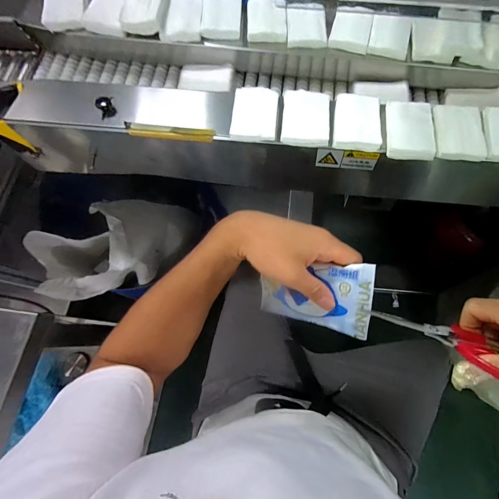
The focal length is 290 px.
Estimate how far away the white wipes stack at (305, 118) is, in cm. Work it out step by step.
Edge pixels: (303, 90), (303, 147)
Real size ≈ 9.5 cm
Apparent size = 147 - 90 = 57 px
Distance = focal length * real size / apparent size = 290 * 9.5 / 57 = 48.3 cm
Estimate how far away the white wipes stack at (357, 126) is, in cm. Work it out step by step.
Edge pixels: (357, 94), (358, 151)
Real size ≈ 9.3 cm
Apparent size = sqrt((358 - 357)^2 + (151 - 94)^2) = 57 px
Distance = focal length * real size / apparent size = 290 * 9.3 / 57 = 47.3 cm
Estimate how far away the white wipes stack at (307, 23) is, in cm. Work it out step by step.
Edge pixels: (307, 4), (307, 48)
Real size ≈ 8.3 cm
Apparent size = 48 - 4 = 44 px
Distance = focal length * real size / apparent size = 290 * 8.3 / 44 = 54.7 cm
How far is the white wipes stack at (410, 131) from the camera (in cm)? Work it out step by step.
Edge pixels: (410, 102), (410, 160)
Real size ≈ 9.5 cm
Apparent size = 160 - 102 = 58 px
Distance = focal length * real size / apparent size = 290 * 9.5 / 58 = 47.5 cm
